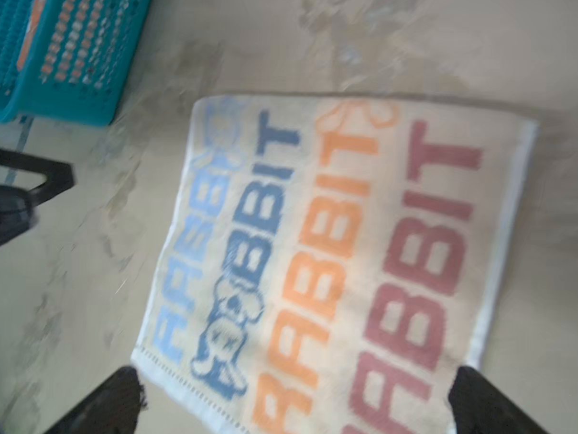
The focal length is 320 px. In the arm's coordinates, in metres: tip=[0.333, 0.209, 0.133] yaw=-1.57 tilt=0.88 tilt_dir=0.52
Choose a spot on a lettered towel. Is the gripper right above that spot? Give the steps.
Lettered towel: pixel (321, 300)
Going straight down, the gripper lands at: (395, 344)
Offset right in the picture ~ -0.047 m
Offset up in the picture ~ 0.024 m
Picture right, in the arm's axes = (cos(yaw), sin(yaw)) = (cos(-1.57), sin(-1.57)) = (0.001, -1.000)
Picture up, in the arm's axes = (-sin(yaw), cos(yaw)) = (1.000, 0.001)
Move = offset right * picture right + offset up * picture up = -0.047 * (0.001, -1.000) + 0.024 * (1.000, 0.001) = (0.024, 0.047) m
Target = tip + move = (0.333, 0.209) + (0.024, 0.047) = (0.357, 0.256) m
Distance to move = sqrt(0.024**2 + 0.047**2) = 0.053 m
Lined up (within 0.02 m)? 0.053 >= 0.02, so no
